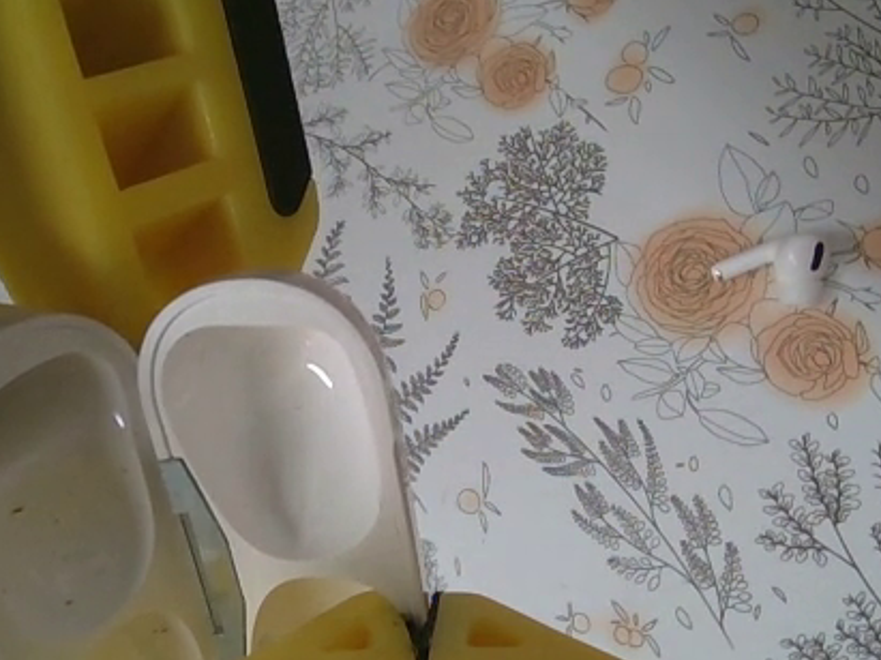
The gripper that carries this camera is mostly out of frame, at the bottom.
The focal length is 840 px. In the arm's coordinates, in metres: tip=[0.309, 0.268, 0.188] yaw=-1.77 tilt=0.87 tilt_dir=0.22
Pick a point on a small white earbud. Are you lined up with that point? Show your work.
Small white earbud: at (800, 258)
Spot straight below the gripper: (679, 615)
Offset right in the picture ≈ 0.048 m
Offset up in the picture ≈ 0.095 m
Picture right, in the arm's axes = (cos(yaw), sin(yaw)) = (cos(-1.77), sin(-1.77)) = (-0.198, -0.980)
Picture up, in the arm's axes = (-sin(yaw), cos(yaw)) = (0.980, -0.198)
Move = offset right × picture right + offset up × picture up = 0.048 × (-0.198, -0.980) + 0.095 × (0.980, -0.198) = (0.084, -0.066) m
Goal = tip + move = (0.309, 0.268) + (0.084, -0.066) = (0.393, 0.202) m
Distance to move = √(0.084² + (-0.066)²) = 0.107 m
Lined up (within 0.02 m)? 0.107 ≥ 0.02, so no
